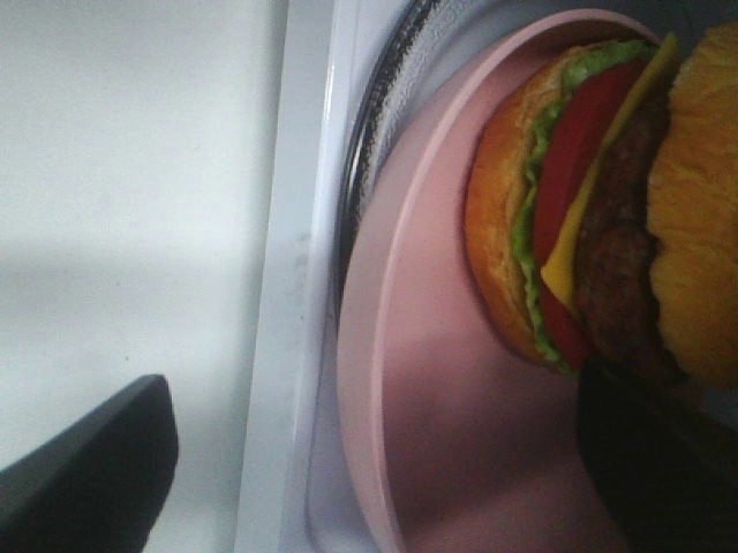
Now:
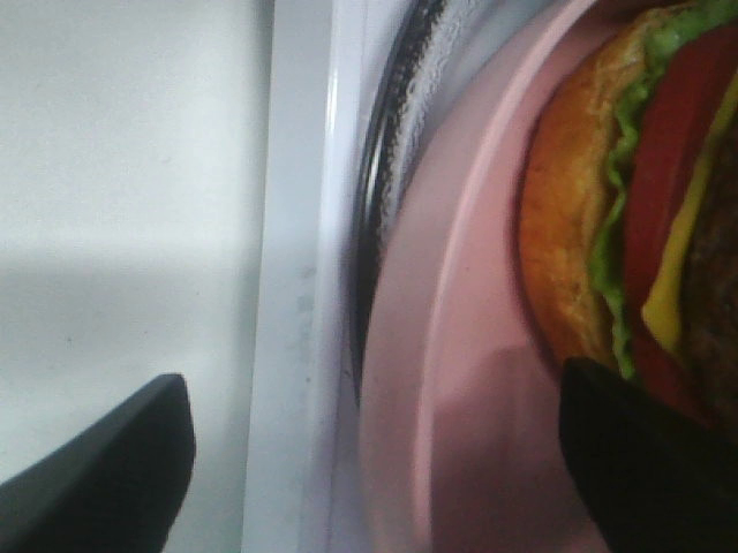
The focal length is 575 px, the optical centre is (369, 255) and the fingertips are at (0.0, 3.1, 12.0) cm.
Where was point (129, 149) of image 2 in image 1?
[169, 136]
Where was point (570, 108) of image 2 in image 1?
[505, 121]
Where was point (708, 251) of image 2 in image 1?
[591, 230]
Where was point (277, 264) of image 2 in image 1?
[280, 232]
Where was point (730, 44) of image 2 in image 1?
[623, 78]
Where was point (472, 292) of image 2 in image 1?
[427, 258]
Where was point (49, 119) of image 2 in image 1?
[109, 107]
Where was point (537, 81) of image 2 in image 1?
[479, 100]
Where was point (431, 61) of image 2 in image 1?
[403, 81]
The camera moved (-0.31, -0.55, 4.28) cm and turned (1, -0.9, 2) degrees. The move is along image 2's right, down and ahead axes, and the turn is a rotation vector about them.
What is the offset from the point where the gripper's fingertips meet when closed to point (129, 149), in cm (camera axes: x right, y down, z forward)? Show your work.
In image 1: (169, 136)
Lens distortion: small
Without the rotation = (169, 136) rotated by (-1, 0.9, -2) degrees = (176, 154)
Parallax in x = 176 − 129 = 47 px
Pixels from centre = 176 − 369 = -193 px
Depth = (focal length × move right − pixels from centre × move ahead) / parallax = (575 × (-0.31) − (-193) × 4.28) / 47 = (-178.25 − (-826.04)) / 47 = 647.79 / 47 = 13.8 cm
Right of the camera = (x − centre x) × depth / focal length = (129 − 369) × 13.8 / 575 = -5.8 cm
Down from the camera = (y − centre y) × depth / focal length = (149 − 255) × 13.8 / 575 = -2.5 cm
Offset = (right, down, depth) − fingertips = (-5.8, -2.5, 13.8) − (0.0, 3.1, 12.0) = (-5.8, -5.6, 1.8) cm
Between the fingers? no
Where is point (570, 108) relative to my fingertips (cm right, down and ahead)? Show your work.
In image 1: (505, 121)
Lens distortion: small
Without the rotation = (505, 121) rotated by (-1, 0.9, -2) degrees = (509, 126)
Parallax in x = 509 − 570 = -61 px
Pixels from centre = 509 − 369 = 140 px
Depth = (focal length × move right − pixels from centre × move ahead) / parallax = (575 × (-0.31) − 140 × 4.28) / (-61) = (-178.25 − 599.2) / (-61) = -777.45 / (-61) = 12.7 cm
Right of the camera = (x − centre x) × depth / focal length = (570 − 369) × 12.7 / 575 = 4.4 cm
Down from the camera = (y − centre y) × depth / focal length = (108 − 255) × 12.7 / 575 = -3.2 cm
Offset = (right, down, depth) − fingertips = (4.4, -3.2, 12.7) − (0.0, 3.1, 12.0) = (4.4, -6.3, 0.7) cm
Between the fingers? no
